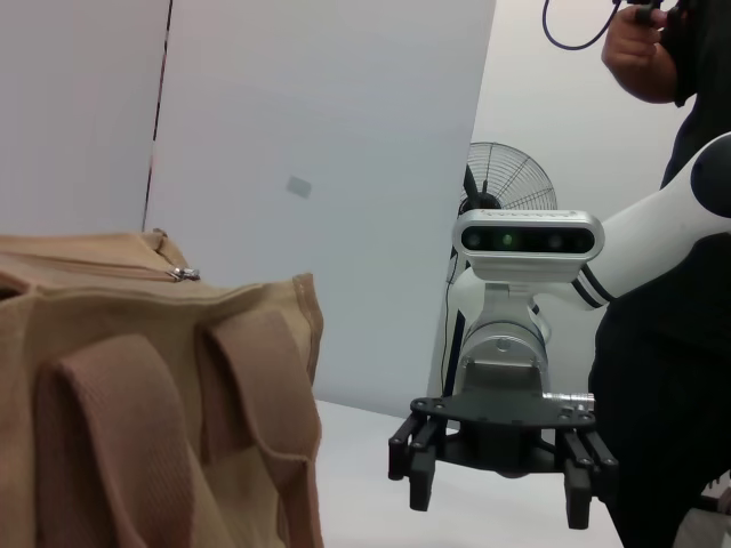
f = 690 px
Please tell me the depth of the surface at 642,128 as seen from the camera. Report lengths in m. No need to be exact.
1.93 m.
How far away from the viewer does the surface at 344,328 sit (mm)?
896 mm.
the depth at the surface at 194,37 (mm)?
869 mm.
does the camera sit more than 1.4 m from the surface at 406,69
No.
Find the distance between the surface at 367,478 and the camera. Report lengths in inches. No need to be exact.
27 in.
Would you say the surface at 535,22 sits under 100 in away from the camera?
Yes.
